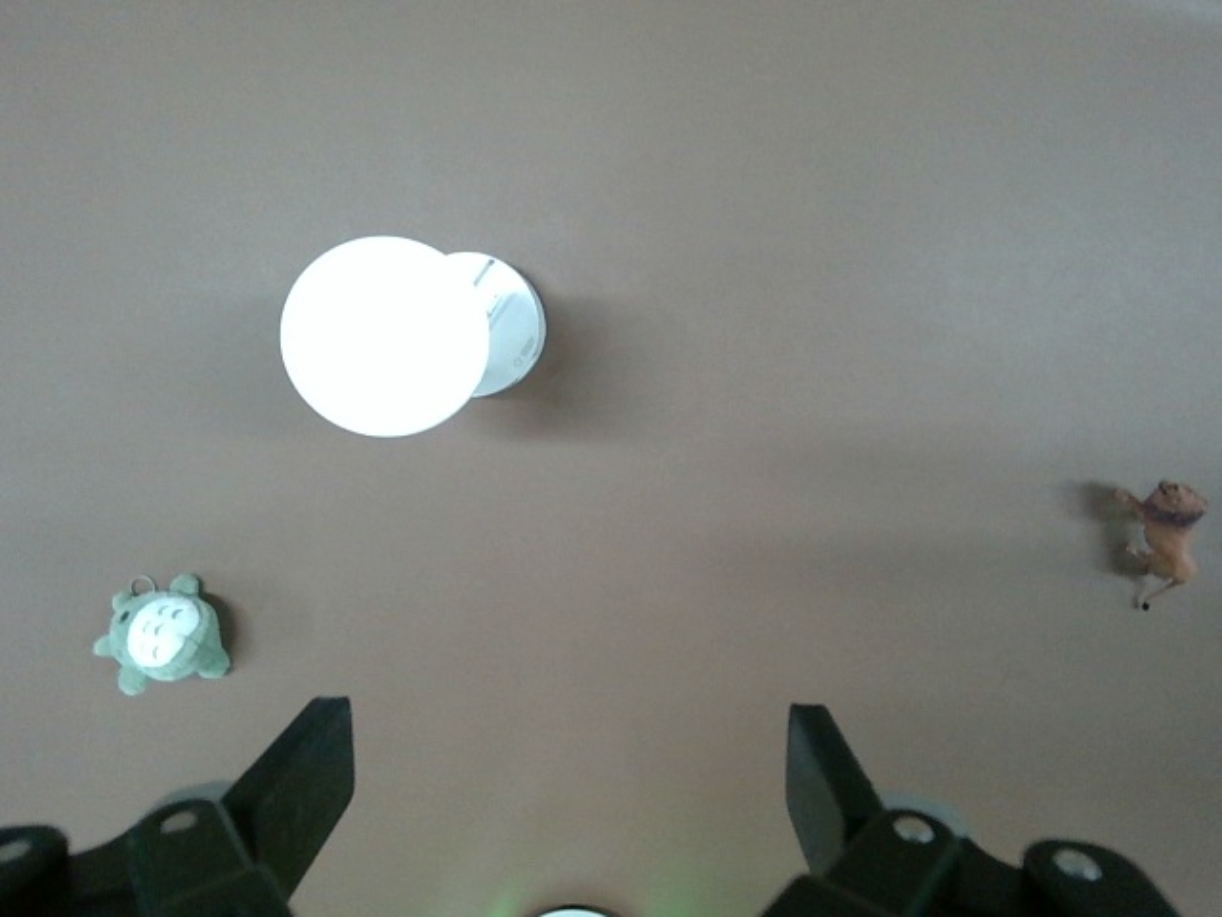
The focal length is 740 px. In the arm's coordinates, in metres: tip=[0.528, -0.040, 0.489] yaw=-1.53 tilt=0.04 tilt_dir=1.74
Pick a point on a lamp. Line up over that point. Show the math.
Lamp: at (401, 333)
Where the gripper would land: (628, 485)
Gap right in the image ≈ -0.120 m
Gap up in the image ≈ 0.116 m
Image right, in the arm's axes = (cos(yaw), sin(yaw)) = (cos(-1.53), sin(-1.53)) = (0.041, -0.999)
Image up, in the arm's axes = (-sin(yaw), cos(yaw)) = (0.999, 0.041)
Move = gap right · image right + gap up · image up = -0.120 · (0.041, -0.999) + 0.116 · (0.999, 0.041) = (0.111, 0.125) m
Goal = tip + move = (0.528, -0.040) + (0.111, 0.125) = (0.639, 0.085) m
Length of the move = √(0.111² + 0.125²) = 0.167 m
Lined up before the move (within 0.02 m)? 0.167 ≥ 0.02, so no
